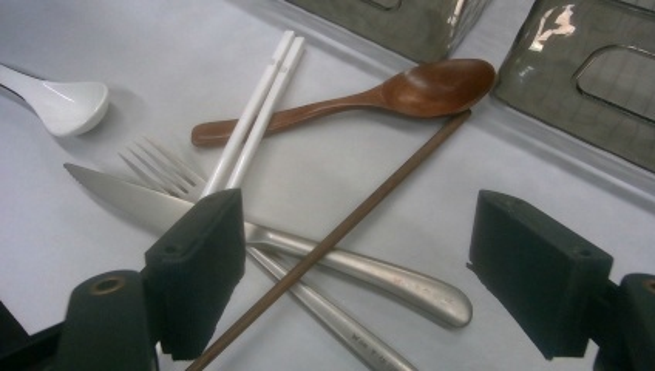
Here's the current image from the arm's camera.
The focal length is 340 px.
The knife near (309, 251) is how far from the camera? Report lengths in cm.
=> 17.2 centimeters
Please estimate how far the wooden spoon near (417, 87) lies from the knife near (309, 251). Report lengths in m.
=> 0.112 meters
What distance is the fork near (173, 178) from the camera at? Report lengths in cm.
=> 20.1 centimeters
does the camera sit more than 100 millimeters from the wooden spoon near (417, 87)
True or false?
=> true
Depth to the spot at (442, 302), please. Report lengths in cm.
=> 15.8 centimeters
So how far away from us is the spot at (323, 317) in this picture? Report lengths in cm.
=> 16.3 centimeters
